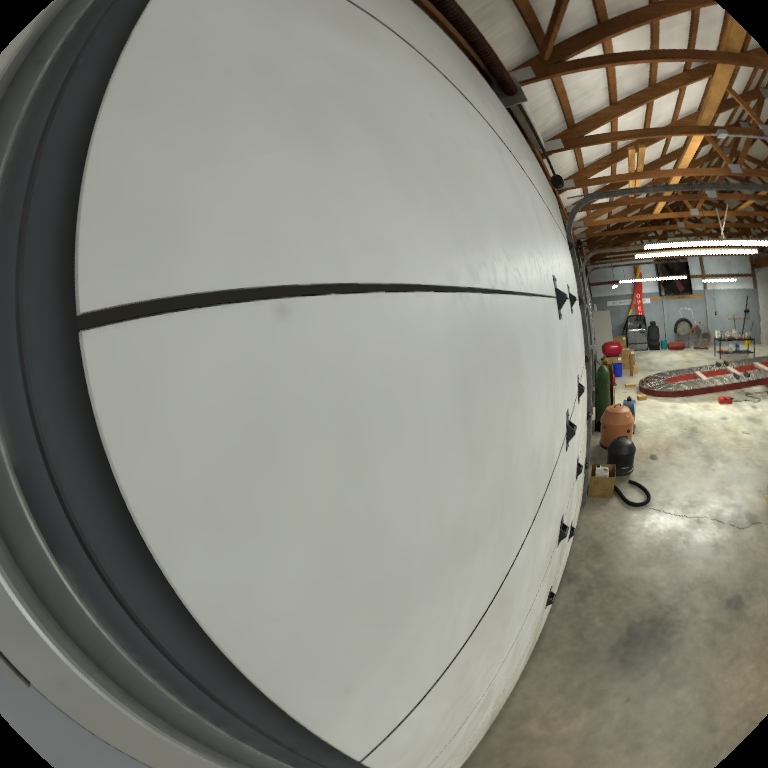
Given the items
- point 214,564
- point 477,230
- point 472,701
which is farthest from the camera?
point 472,701

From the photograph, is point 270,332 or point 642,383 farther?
point 642,383

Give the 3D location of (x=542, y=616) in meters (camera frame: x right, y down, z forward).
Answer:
(0.911, 1.337, 1.227)

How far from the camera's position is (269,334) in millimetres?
154

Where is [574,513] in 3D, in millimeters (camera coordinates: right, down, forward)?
(1458, 991, 1876)

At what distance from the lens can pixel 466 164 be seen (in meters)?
0.39

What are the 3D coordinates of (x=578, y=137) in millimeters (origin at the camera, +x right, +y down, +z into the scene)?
(1893, -2400, 1842)

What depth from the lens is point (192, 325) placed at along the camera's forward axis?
0.12 meters

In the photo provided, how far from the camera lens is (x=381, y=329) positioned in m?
0.22

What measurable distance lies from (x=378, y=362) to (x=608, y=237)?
1049.8 centimetres

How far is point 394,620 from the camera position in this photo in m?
0.23

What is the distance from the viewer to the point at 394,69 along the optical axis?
257 mm

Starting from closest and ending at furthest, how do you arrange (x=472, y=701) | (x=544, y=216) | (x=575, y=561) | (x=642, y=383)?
(x=472, y=701) < (x=544, y=216) < (x=575, y=561) < (x=642, y=383)

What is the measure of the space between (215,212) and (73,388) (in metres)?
0.14

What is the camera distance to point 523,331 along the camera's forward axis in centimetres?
53.7

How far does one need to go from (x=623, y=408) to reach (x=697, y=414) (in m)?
2.29

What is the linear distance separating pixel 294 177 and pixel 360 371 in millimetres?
140

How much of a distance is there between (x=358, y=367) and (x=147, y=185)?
0.17 meters

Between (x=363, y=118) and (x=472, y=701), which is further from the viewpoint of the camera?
(x=472, y=701)

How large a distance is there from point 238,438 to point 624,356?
1021.6cm

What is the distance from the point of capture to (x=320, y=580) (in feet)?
0.56

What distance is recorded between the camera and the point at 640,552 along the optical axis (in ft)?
5.52
